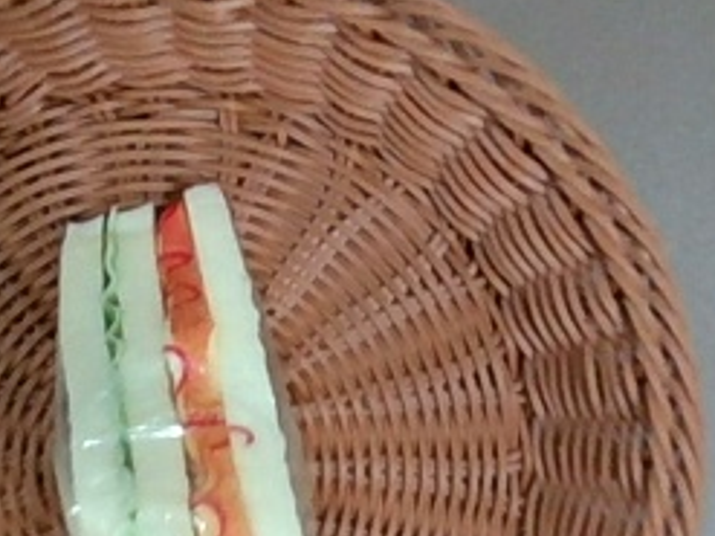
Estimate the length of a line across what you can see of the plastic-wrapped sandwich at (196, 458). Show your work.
True size ≈ 5.3 cm
Endpoints: (63, 485), (287, 440)
Apparent size = √((287 - 63)² + (485 - 440)²) = 228 px
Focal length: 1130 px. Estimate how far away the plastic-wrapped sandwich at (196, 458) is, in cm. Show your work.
Depth = focal length · true size / apparent size = 1130 · 5.3 / 228 = 26.3 cm
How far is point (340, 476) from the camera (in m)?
0.337
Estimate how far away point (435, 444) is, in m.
0.337
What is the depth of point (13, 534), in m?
0.333
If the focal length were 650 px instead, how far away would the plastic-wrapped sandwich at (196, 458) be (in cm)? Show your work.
Depth = focal length · true size / apparent size = 650 · 5.3 / 228 = 15.1 cm
